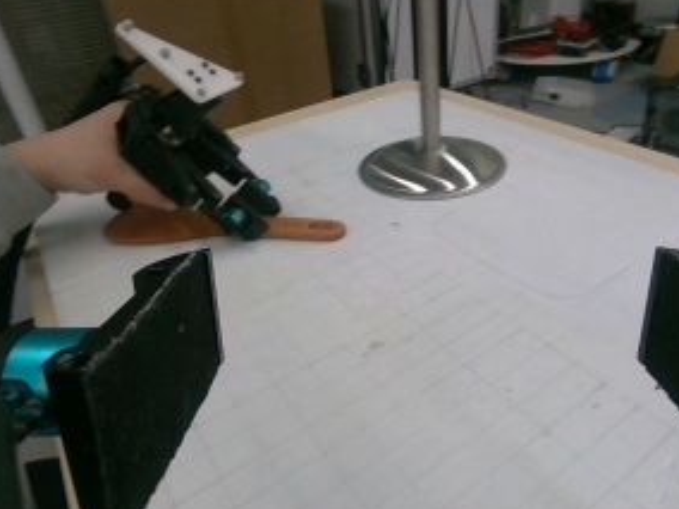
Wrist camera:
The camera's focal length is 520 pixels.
> How much farther into the scene does the point at (175, 170) lie than the point at (421, 323) (cm)? Return JSON.
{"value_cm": 6.6}
> From where this photo was taken, how far away is the point at (586, 254) (cm)? Return JSON.
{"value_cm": 36.5}
> I'd like the distance from the camera to the spatula at (288, 225). Give it in cm. Return JSON.
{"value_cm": 43.9}
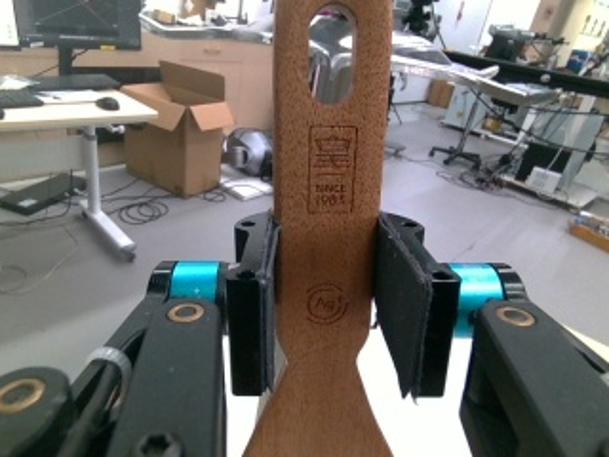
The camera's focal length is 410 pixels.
> How much farther into the scene does the point at (491, 138) lie than the point at (579, 174) (cm)? Return JSON.
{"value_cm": 118.6}
> From where this photo was taken, how far away is the flat wooden spatula at (330, 229) (cm)? Return JSON.
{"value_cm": 9.1}
> I'd like the distance from the camera to the point at (545, 343). Give it in cm. Return JSON.
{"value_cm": 6.5}
